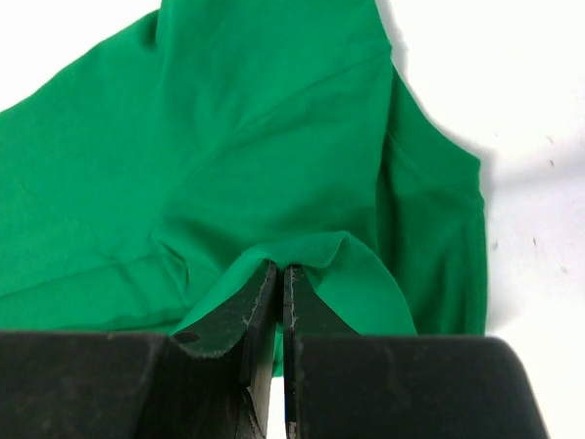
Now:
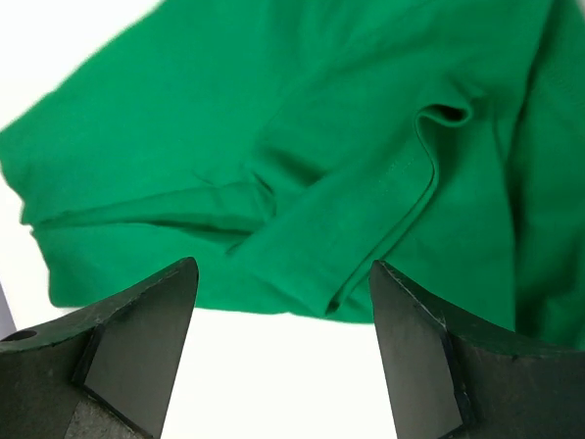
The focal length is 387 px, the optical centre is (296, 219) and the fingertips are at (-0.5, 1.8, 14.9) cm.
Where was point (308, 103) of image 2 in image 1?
[209, 176]
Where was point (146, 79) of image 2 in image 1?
[32, 162]
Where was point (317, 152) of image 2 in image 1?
[223, 218]
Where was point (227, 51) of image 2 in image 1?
[123, 133]
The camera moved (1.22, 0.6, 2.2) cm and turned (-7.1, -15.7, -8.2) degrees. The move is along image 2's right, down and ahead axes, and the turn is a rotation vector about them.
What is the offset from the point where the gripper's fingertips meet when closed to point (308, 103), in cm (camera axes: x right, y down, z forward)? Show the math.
Match in image 1: (209, 176)
Lens distortion: small
With the camera's turn undone = (209, 176) rotated by (7.1, 15.7, 8.2) degrees = (326, 123)
Parallax in y = 123 - 103 = 20 px
Pixels from centre = 123 - 219 = -96 px
Depth = (focal length * move down - pixels from centre * move ahead) / parallax = (387 * 0.6 - (-96) * 2.2) / 20 = (232.2 - (-211.2)) / 20 = 443.4 / 20 = 22.2 cm
Right of the camera = (x - centre x) * depth / focal length = (308 - 296) * 22.2 / 387 = 0.7 cm
Down from the camera = (y - centre y) * depth / focal length = (103 - 219) * 22.2 / 387 = -6.7 cm
From the fingertips = (right, down, depth) - fingertips = (0.7, -6.7, 22.2) - (-0.5, 1.8, 14.9) = (1.2, -8.5, 7.3) cm
Would the fingertips close on that exact spot? no
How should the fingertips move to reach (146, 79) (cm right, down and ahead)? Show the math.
Match in image 1: (32, 162)
Lens distortion: small, but the shift is too small to rely on once the turn is undone
Depth by eye ≈ 29.0 cm
Right of the camera = (x - centre x) * depth / focal length = (146 - 296) * 29.0 / 387 = -11.2 cm
Down from the camera = (y - centre y) * depth / focal length = (79 - 219) * 29.0 / 387 = -10.5 cm
From the fingertips = (right, down, depth) - fingertips = (-11.2, -10.5, 29.0) - (-0.5, 1.8, 14.9) = (-10.7, -12.3, 14.1) cm
Would the fingertips close on that exact spot? no
